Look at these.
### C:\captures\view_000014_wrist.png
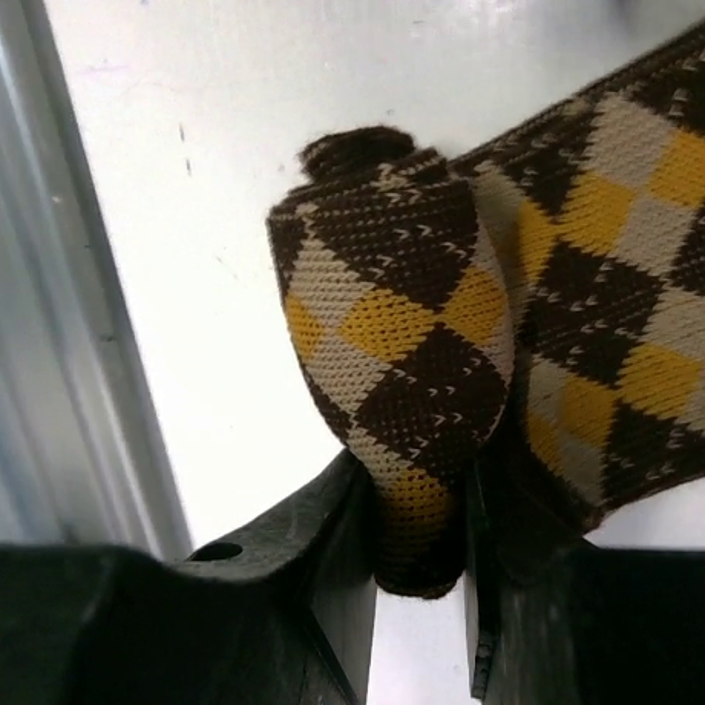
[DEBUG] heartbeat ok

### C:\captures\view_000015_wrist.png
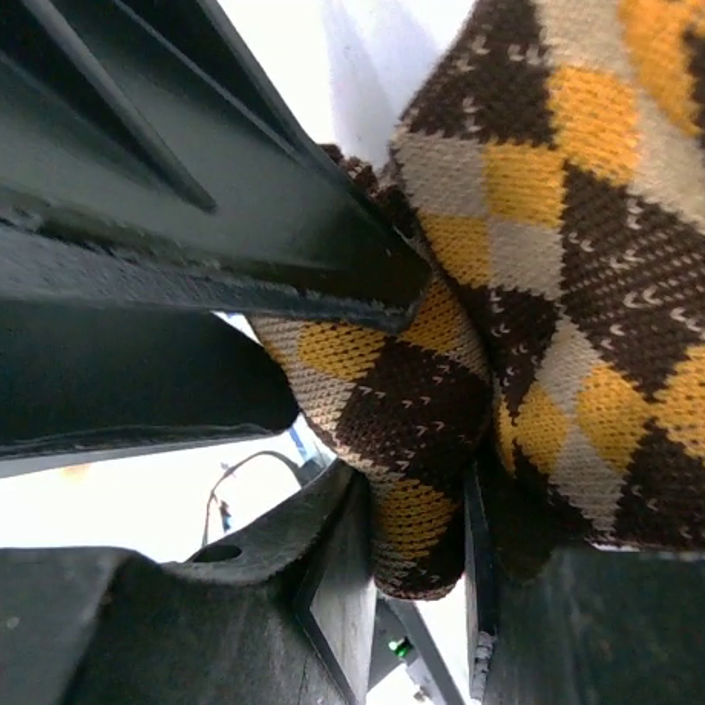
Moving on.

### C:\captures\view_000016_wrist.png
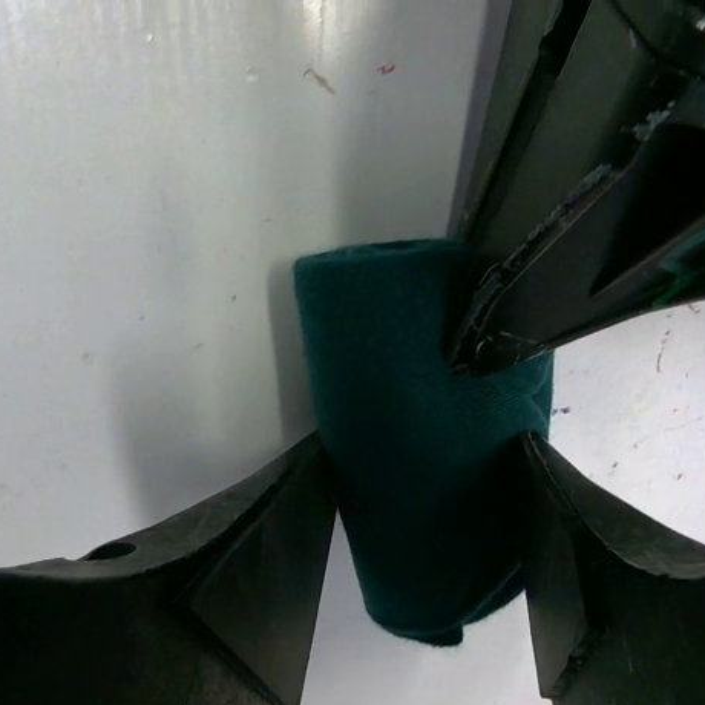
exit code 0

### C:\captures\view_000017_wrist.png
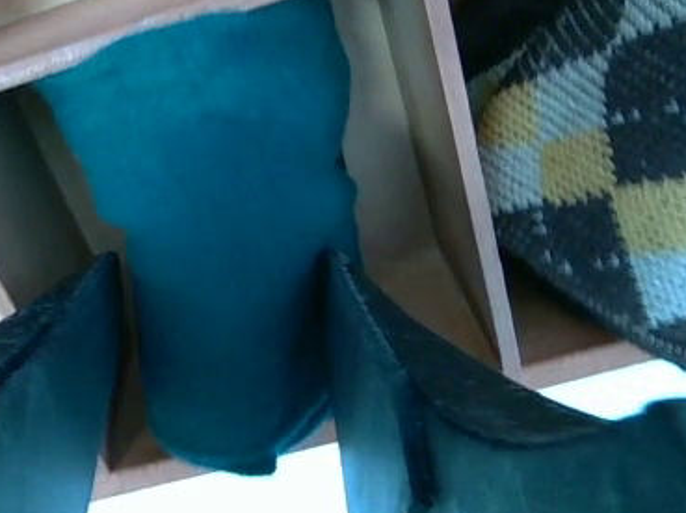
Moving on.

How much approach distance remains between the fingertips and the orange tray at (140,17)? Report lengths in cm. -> 0.8
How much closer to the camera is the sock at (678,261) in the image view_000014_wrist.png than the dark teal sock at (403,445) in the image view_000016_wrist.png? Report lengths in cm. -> 2.2
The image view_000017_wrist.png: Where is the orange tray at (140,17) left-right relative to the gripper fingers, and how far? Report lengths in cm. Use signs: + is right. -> -1.1
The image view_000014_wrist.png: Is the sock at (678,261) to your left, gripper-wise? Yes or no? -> No.
